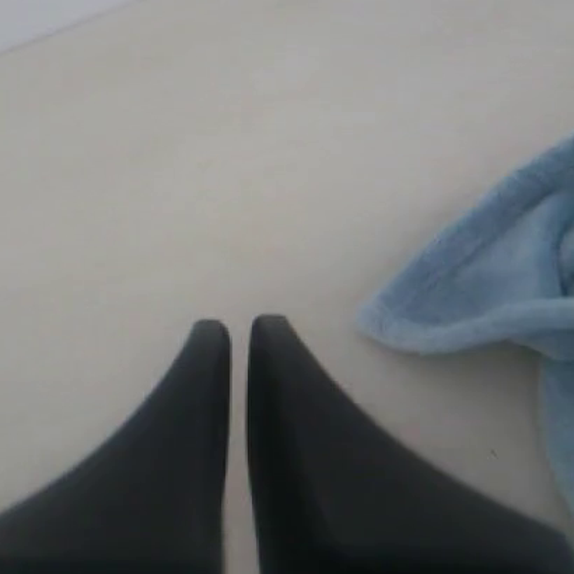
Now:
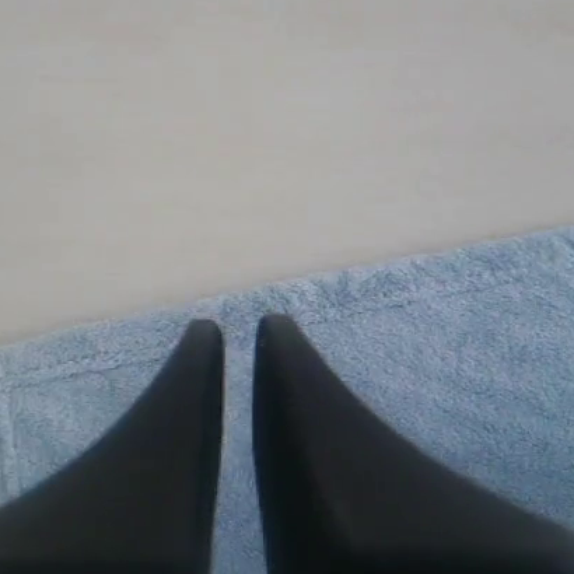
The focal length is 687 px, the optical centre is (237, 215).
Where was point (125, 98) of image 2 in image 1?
[185, 93]
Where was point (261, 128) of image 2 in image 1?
[281, 79]
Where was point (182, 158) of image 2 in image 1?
[235, 118]
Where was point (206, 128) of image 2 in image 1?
[245, 92]
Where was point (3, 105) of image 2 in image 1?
[108, 127]
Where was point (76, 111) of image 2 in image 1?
[156, 113]
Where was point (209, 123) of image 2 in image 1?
[246, 89]
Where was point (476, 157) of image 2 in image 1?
[435, 45]
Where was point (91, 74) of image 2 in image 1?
[157, 86]
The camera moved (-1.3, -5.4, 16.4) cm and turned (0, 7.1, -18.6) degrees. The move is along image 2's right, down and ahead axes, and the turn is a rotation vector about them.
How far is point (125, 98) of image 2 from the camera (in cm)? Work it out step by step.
Match in image 1: (185, 93)
Lens distortion: small
Without the rotation = (185, 93) rotated by (0, -7.1, 18.6) degrees = (142, 67)
Parallax in y = 67 - 98 = -31 px
Pixels from centre = 67 - 215 = -148 px
Depth = (focal length · move down - pixels from centre · move ahead) / parallax = (687 · (-5.4) - (-148) · 16.4) / (-31) = (-3709.8 - (-2427.2)) / (-31) = -1282.6 / (-31) = 41.4 cm
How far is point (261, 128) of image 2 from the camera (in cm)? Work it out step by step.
Match in image 1: (281, 79)
Lens distortion: small
Without the rotation = (281, 79) rotated by (0, -7.1, 18.6) degrees = (238, 87)
Parallax in y = 87 - 128 = -41 px
Pixels from centre = 87 - 215 = -128 px
Depth = (focal length · move down - pixels from centre · move ahead) / parallax = (687 · (-5.4) - (-128) · 16.4) / (-41) = (-3709.8 - (-2099.2)) / (-41) = -1610.6 / (-41) = 39.3 cm
